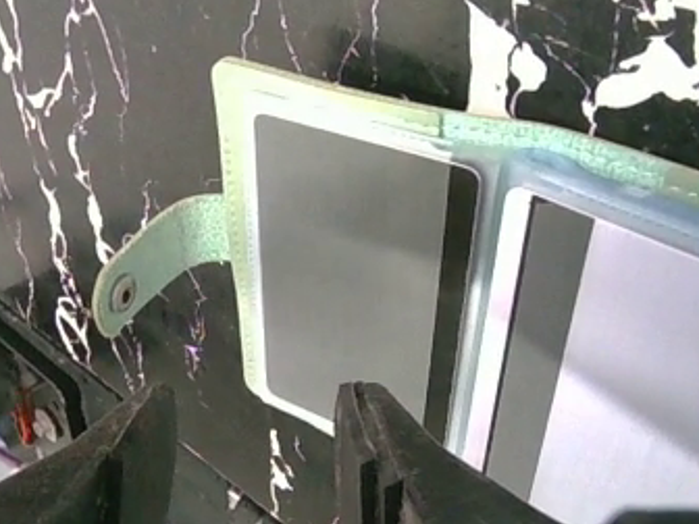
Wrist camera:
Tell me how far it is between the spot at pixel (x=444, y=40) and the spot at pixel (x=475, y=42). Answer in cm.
0.7 cm
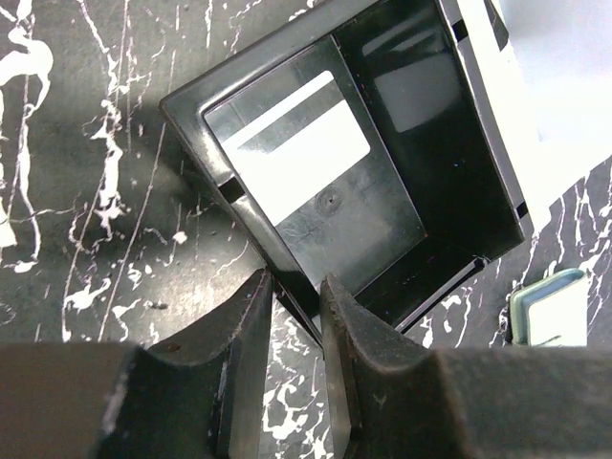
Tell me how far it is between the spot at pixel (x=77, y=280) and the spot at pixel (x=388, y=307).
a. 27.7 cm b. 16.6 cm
b
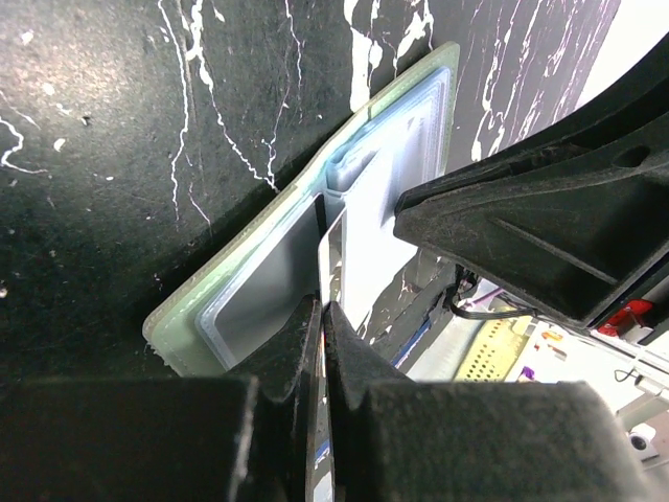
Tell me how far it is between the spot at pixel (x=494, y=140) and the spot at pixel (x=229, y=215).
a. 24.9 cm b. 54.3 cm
a
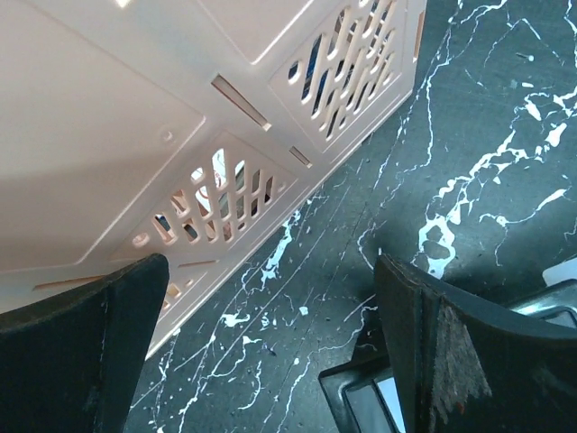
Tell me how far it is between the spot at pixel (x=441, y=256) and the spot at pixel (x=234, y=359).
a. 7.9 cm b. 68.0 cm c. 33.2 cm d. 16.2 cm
d
